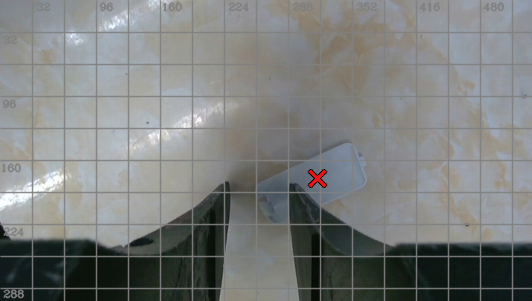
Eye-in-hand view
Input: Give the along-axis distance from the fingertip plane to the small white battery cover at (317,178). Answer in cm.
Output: ~0.7 centimeters.
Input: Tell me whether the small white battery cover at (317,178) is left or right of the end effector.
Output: Right.
